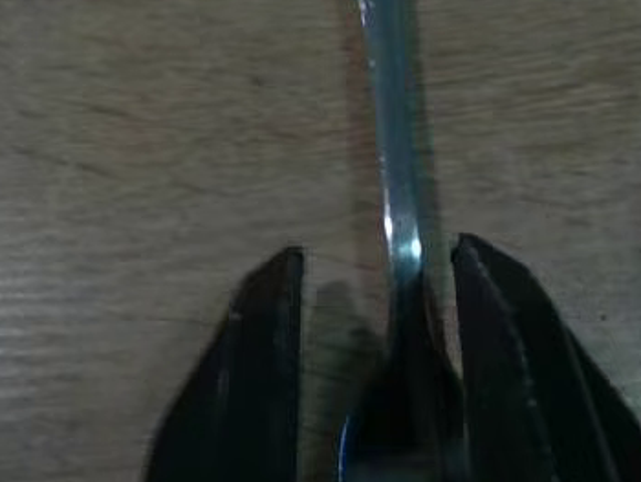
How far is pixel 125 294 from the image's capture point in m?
0.124

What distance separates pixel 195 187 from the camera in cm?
12.8

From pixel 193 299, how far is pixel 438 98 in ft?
0.174

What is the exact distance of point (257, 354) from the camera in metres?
0.081

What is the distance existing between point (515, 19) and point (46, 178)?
0.087 m

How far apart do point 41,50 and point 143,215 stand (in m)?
0.038

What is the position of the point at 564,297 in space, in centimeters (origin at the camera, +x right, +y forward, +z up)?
(3.9, 12.1, -0.9)

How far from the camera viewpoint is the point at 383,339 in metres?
0.122

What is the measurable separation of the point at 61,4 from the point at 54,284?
5.3 centimetres

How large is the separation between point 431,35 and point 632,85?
36mm

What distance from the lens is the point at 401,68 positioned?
0.413 ft

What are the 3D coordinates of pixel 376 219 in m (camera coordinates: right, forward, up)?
(0.009, 0.126, 0.004)

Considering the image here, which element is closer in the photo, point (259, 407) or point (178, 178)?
point (259, 407)

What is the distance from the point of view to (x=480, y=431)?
8.5cm

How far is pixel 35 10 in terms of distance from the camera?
13.8cm

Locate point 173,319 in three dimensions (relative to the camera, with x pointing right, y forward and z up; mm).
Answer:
(-23, 122, -12)

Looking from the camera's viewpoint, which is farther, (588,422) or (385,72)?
(385,72)

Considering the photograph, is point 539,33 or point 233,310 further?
point 539,33

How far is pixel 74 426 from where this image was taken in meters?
0.119

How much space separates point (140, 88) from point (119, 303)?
3.8cm

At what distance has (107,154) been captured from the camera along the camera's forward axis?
0.130 meters
